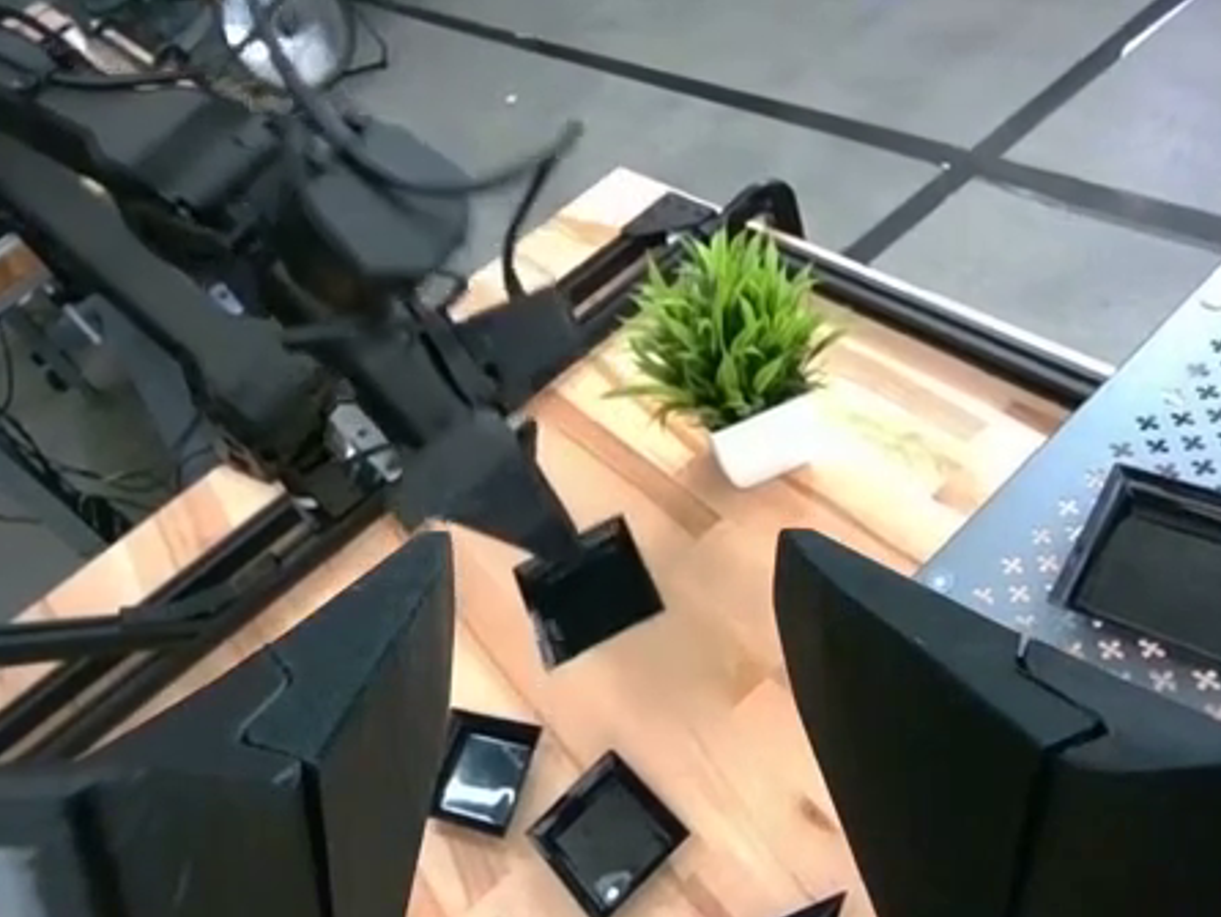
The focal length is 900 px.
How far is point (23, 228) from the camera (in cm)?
53.8
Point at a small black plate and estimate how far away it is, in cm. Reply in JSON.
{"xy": [606, 833], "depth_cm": 45.0}
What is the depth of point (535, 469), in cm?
42.9
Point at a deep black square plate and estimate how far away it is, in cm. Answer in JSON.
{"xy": [1197, 565], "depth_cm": 28.1}
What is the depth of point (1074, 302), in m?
1.647
